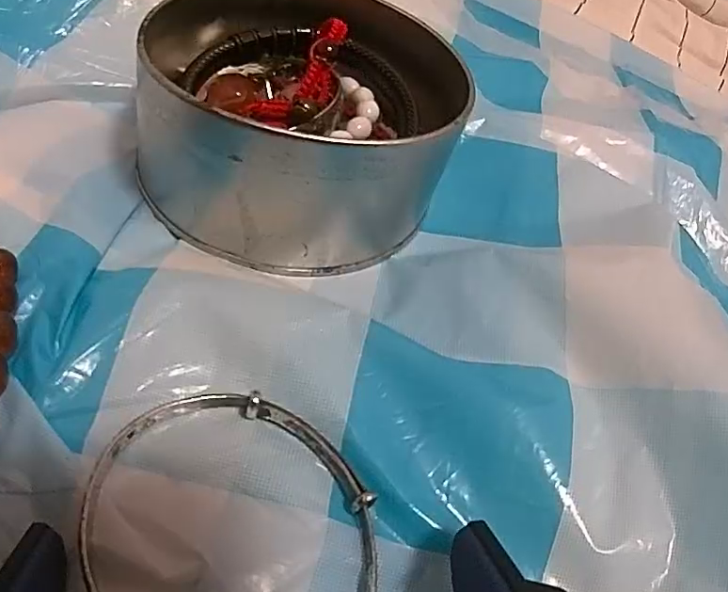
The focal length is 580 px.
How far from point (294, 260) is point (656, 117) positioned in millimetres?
243

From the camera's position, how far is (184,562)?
10.0 cm

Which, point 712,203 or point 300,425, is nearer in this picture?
point 300,425

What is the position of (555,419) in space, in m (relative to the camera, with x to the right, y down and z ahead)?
(0.049, 0.029, 0.137)

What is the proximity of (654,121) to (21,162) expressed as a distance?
294 millimetres

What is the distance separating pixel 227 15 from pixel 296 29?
0.025 m

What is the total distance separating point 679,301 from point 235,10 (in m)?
0.169

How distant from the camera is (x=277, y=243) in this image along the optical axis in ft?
0.507

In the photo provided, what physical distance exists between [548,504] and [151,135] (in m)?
0.139

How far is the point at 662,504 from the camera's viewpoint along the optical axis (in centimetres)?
12.6

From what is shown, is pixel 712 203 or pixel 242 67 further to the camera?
pixel 712 203

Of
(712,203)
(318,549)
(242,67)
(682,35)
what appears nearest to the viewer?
(318,549)

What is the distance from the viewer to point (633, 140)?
0.249 meters

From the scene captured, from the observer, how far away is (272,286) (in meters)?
0.150

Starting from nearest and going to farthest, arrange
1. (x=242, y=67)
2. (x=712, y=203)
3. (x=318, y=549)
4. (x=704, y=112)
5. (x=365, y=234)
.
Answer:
1. (x=318, y=549)
2. (x=365, y=234)
3. (x=242, y=67)
4. (x=712, y=203)
5. (x=704, y=112)

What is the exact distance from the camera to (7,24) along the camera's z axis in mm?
173

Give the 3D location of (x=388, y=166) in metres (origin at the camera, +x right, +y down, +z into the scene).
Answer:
(0.007, -0.032, 0.141)

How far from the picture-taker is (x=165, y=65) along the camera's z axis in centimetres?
16.0

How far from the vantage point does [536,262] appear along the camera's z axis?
169 millimetres

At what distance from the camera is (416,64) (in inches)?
7.36

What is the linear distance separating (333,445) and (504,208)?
111mm

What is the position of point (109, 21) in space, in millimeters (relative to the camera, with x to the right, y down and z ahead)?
(-91, -110, 190)

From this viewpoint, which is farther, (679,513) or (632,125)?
(632,125)
